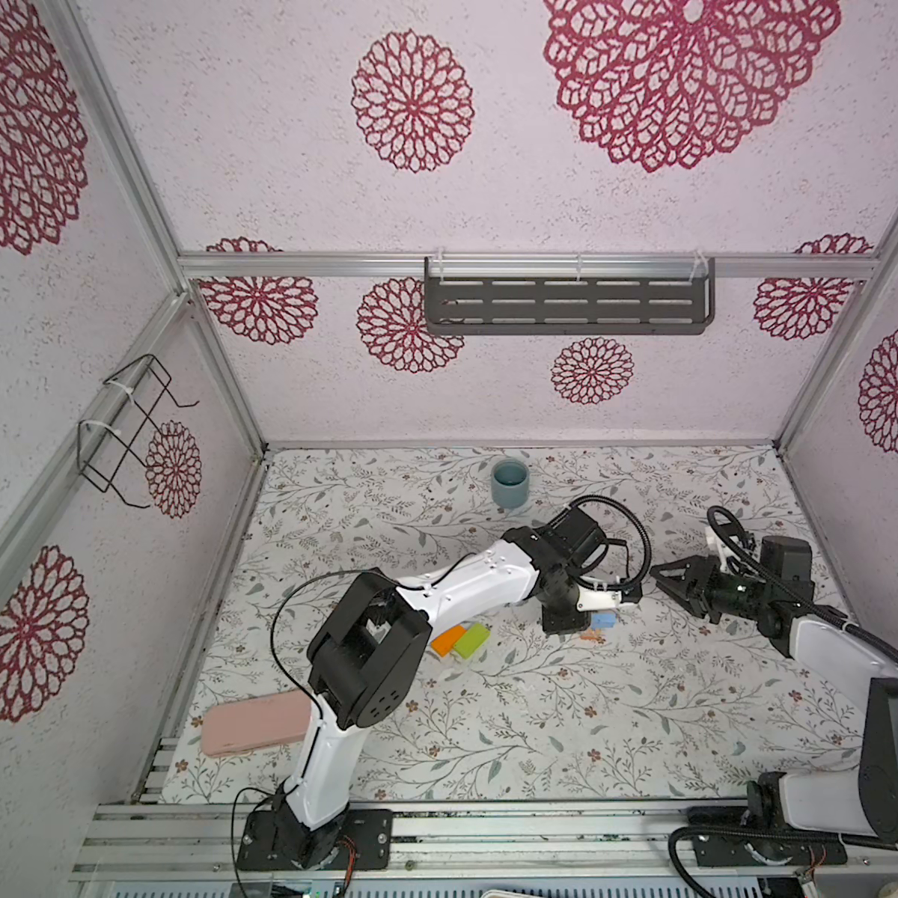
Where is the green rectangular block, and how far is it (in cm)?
(474, 636), 95.3 cm
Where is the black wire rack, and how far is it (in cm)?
(108, 445), 76.3 cm
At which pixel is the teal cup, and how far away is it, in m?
(510, 484), 1.092 m
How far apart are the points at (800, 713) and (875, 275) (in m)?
0.743
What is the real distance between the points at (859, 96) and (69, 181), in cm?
108.2
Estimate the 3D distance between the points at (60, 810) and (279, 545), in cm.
49.1
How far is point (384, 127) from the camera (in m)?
0.807
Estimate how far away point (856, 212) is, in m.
0.904
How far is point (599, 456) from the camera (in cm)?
123.2
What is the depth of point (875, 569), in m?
1.003
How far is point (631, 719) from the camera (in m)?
0.862
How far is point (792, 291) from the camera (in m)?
1.010
